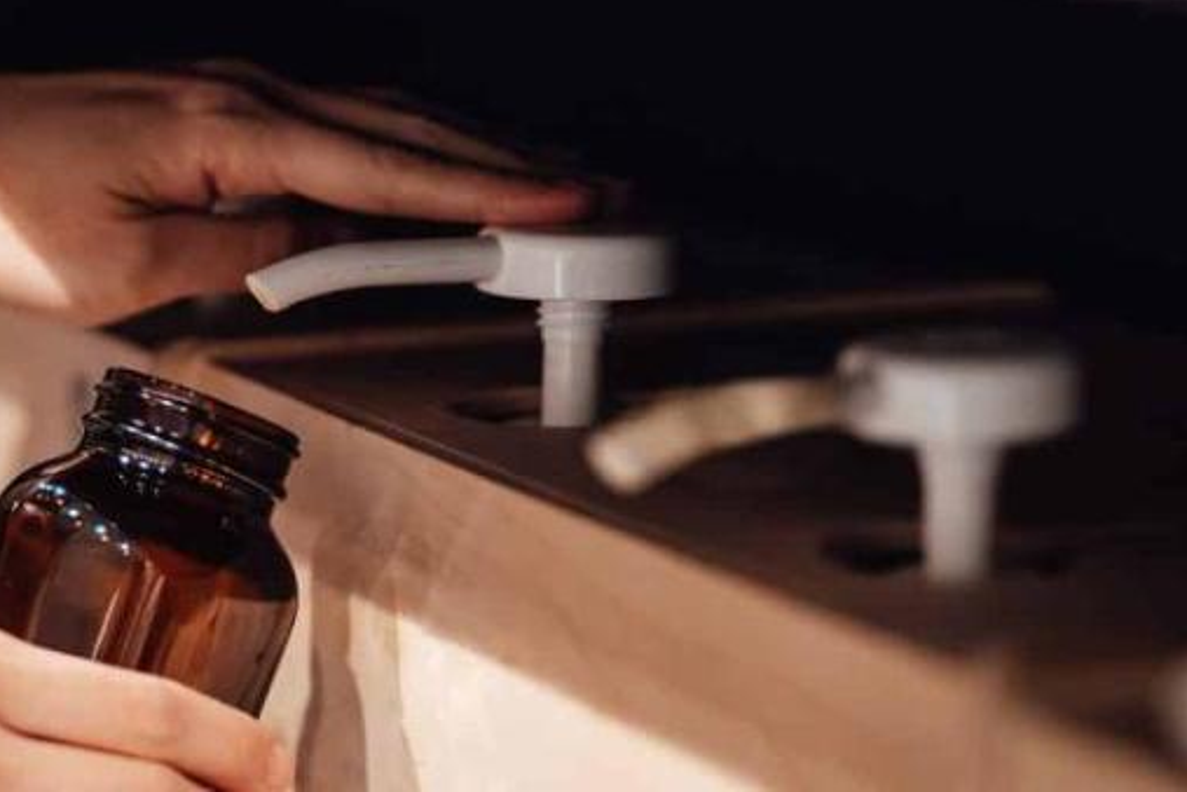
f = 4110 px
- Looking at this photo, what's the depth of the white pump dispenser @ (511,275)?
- 38 in.
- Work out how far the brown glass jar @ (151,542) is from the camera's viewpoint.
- 38 in.
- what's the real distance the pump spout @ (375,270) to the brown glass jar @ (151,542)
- 3 in.
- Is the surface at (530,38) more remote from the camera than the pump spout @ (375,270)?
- Yes.
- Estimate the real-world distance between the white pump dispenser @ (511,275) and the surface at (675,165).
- 11 in.
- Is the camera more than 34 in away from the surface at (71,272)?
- Yes.
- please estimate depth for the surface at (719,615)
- 34 in.
